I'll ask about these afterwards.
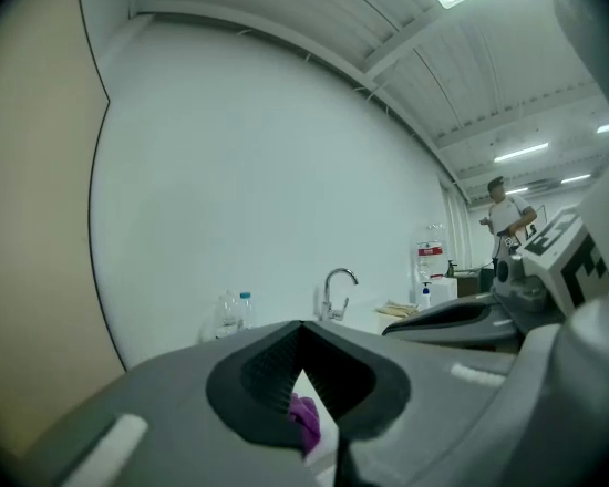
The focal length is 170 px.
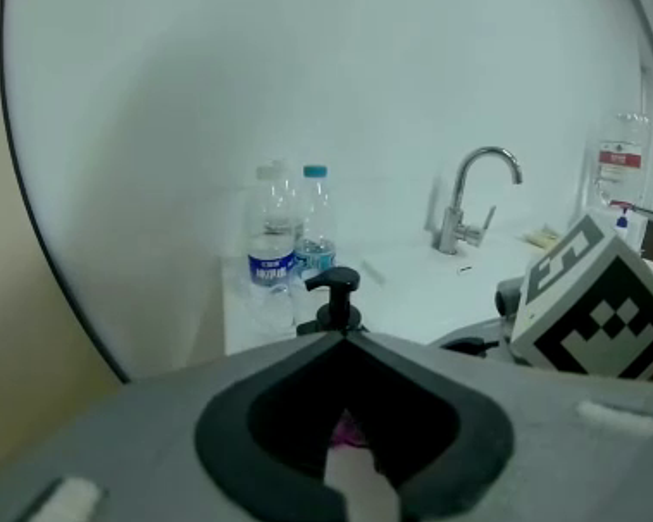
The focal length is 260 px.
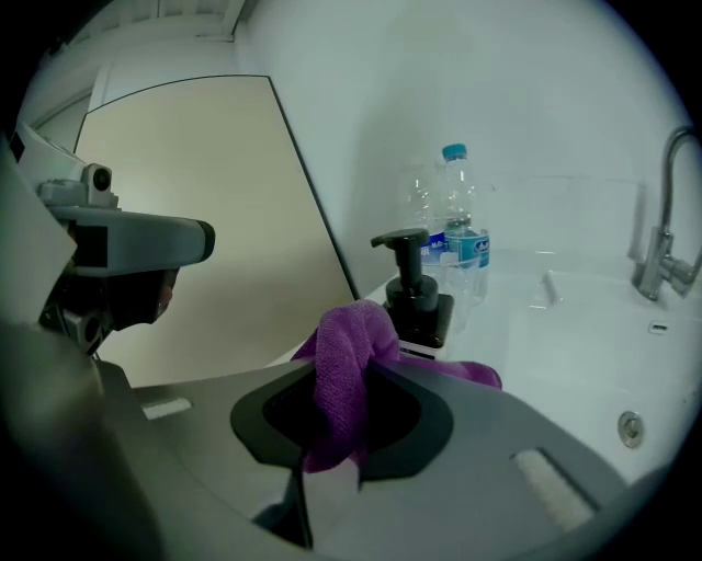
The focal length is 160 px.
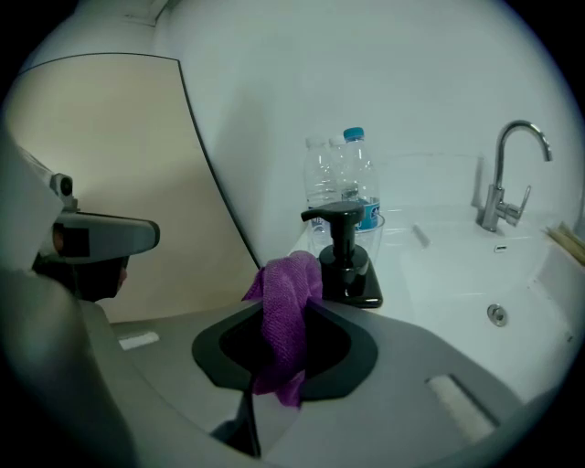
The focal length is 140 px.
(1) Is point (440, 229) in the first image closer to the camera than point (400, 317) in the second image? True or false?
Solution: False
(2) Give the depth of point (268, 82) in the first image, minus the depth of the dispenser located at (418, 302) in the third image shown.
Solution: 66.1 centimetres
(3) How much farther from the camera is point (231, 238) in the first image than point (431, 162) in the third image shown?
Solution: 31.0 centimetres
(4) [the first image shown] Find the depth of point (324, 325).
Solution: 10.2 centimetres
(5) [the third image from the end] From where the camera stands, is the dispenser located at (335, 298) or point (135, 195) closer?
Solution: The dispenser located at (335, 298)
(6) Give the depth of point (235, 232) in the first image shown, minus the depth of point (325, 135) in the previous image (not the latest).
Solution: 15.9 centimetres
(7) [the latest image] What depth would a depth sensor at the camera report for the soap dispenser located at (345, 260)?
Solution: 10.9 centimetres
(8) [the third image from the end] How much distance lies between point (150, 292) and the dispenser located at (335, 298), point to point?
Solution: 40.3 centimetres
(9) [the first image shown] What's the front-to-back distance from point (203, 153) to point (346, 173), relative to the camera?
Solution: 44.3 centimetres
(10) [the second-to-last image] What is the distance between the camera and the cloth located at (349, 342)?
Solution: 8.6 centimetres
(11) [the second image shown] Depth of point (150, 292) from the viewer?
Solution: 45.8 centimetres
